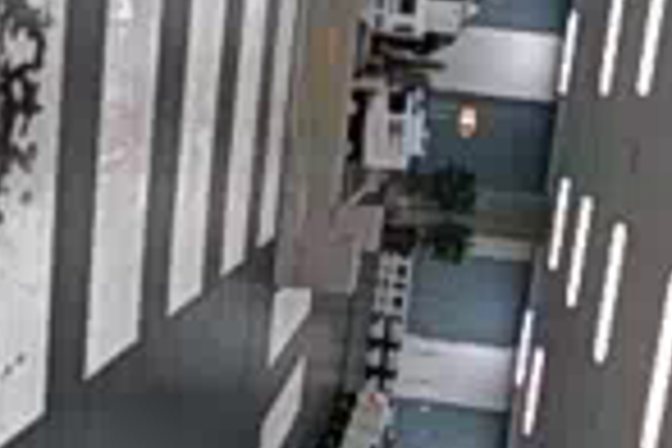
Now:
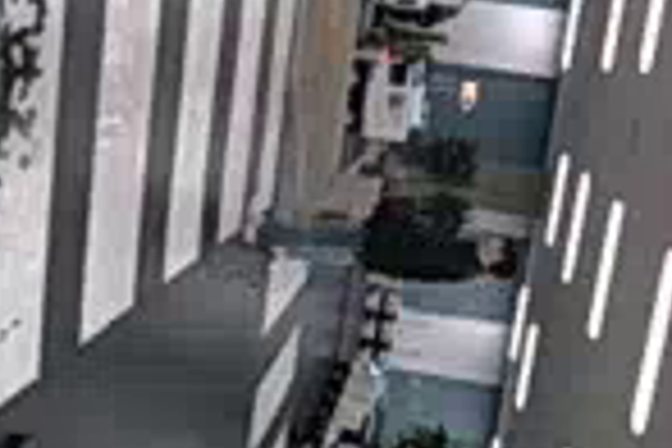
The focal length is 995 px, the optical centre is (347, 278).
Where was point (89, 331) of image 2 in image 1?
[93, 366]
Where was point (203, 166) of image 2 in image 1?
[205, 200]
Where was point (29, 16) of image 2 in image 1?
[28, 51]
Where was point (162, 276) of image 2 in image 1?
[165, 311]
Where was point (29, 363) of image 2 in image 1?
[35, 399]
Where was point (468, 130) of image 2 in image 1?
[468, 157]
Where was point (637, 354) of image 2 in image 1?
[645, 377]
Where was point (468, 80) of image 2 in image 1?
[467, 106]
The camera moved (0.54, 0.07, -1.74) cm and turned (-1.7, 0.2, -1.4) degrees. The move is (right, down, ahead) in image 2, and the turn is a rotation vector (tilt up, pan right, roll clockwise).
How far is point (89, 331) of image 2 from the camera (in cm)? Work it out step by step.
Same point in image 1: (93, 366)
Lens distortion: small
With the camera's turn undone = (93, 366) rotated by (1.7, -0.2, 1.4) degrees = (88, 330)
Shift in x = 88 - 89 = -1 px, too small to triangulate
Estimated depth ≈ 341.5 cm
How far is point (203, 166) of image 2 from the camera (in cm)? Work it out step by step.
Same point in image 1: (205, 200)
Lens distortion: small
With the camera's turn undone = (205, 200) rotated by (1.7, -0.2, 1.4) degrees = (203, 167)
Shift in y = 167 - 166 = 1 px, too small to triangulate
Estimated depth ≈ 460.7 cm
